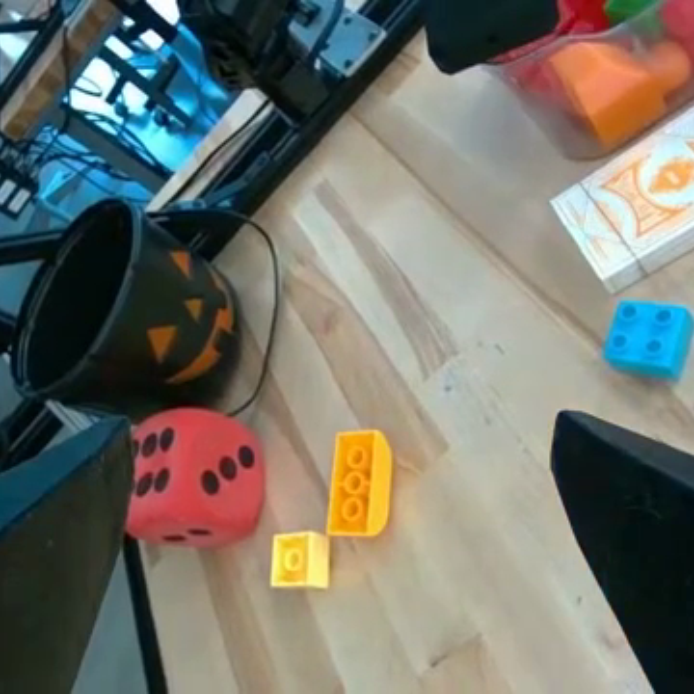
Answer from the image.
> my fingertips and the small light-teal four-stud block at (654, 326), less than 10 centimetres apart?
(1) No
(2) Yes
1
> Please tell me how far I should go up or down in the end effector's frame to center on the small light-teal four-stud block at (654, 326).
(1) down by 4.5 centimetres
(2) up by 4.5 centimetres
1
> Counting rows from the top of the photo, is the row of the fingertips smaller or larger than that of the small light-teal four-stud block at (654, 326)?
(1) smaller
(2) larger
2
